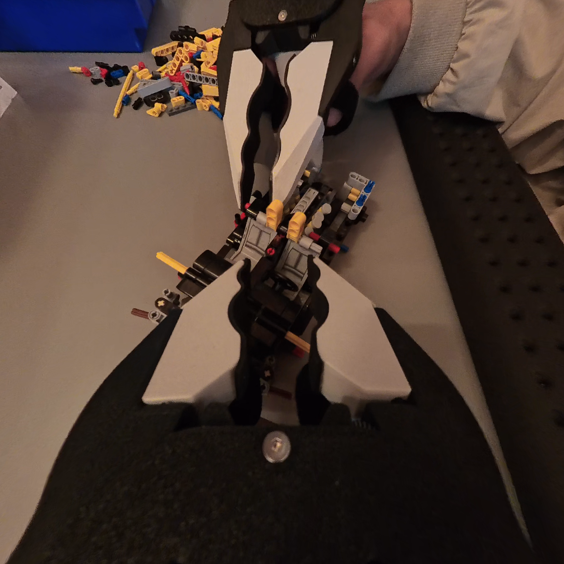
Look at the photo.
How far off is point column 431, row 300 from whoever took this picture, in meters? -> 0.192
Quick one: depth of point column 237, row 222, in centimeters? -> 17.7
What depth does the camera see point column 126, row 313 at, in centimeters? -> 17.7
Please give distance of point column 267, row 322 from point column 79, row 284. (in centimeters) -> 15.9
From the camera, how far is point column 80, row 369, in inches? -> 6.3
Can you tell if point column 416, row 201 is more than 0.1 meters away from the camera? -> Yes.
